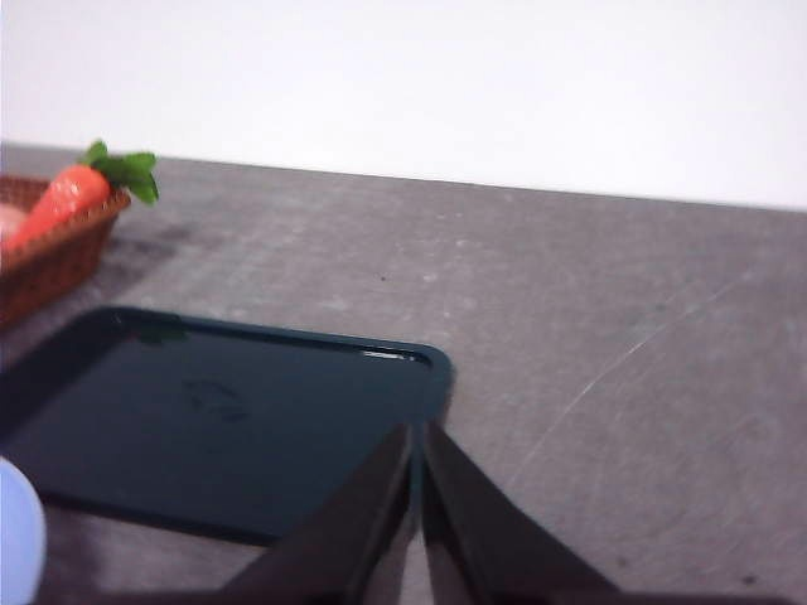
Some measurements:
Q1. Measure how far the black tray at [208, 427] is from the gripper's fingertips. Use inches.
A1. It's 9.0 inches.

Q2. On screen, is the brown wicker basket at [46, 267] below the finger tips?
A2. No.

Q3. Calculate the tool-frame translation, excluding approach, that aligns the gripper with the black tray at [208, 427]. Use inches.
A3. Go 4.5 inches to the left and 4.3 inches down.

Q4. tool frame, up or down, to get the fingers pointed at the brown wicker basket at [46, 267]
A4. Move the gripper down.

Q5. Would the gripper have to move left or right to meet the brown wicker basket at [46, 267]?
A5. Left!

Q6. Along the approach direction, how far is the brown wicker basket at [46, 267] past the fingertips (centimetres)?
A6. Roughly 28.3 centimetres ahead of the tips.

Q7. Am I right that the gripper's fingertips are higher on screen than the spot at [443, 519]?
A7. Yes.

